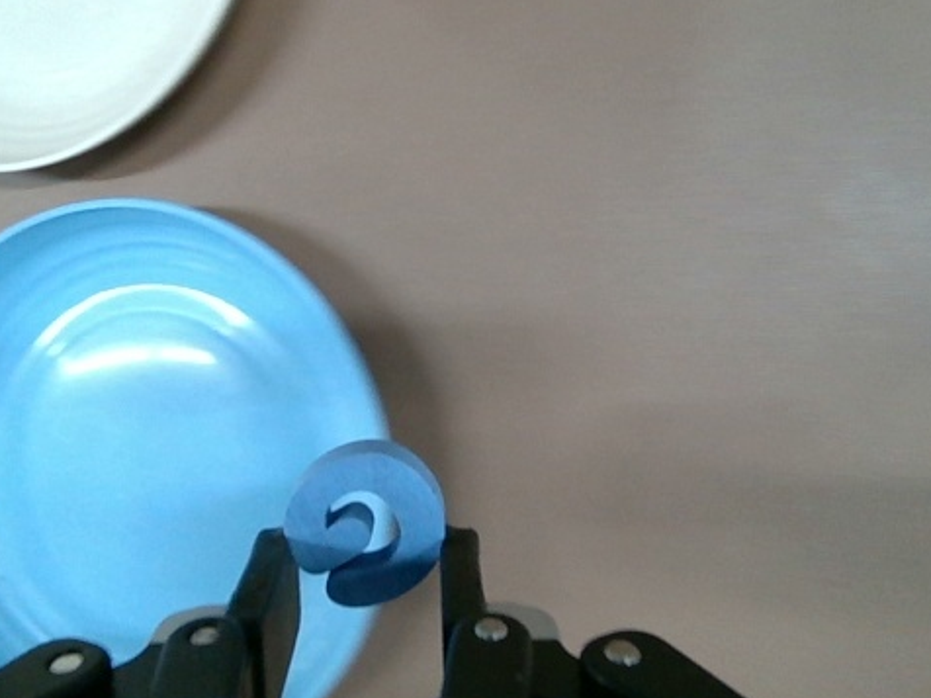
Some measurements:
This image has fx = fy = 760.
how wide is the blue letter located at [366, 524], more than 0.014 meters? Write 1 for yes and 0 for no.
1
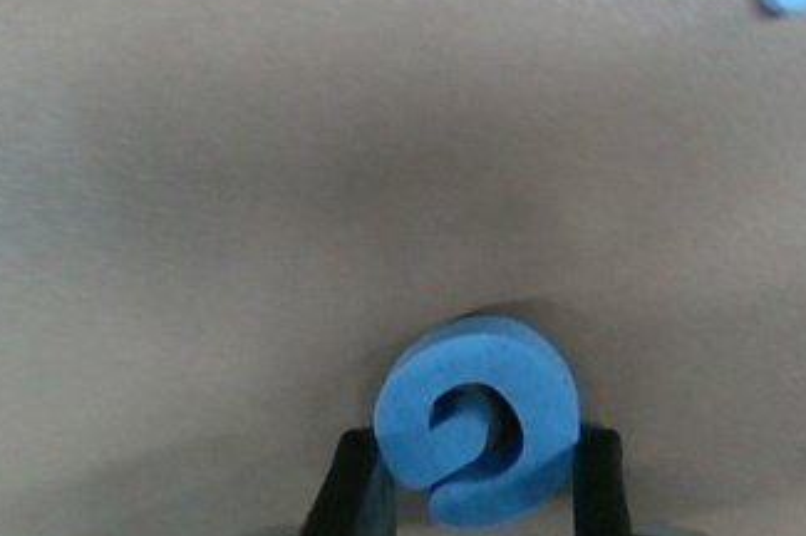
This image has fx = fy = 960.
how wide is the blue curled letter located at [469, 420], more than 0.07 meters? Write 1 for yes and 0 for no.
0
